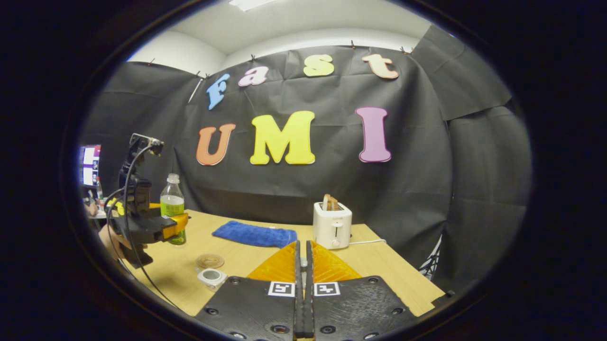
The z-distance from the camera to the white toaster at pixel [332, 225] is 0.47 m.
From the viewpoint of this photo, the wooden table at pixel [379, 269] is 0.33 m away.
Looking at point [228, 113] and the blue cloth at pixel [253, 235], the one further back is point [228, 113].
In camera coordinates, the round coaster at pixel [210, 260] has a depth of 0.38 m.
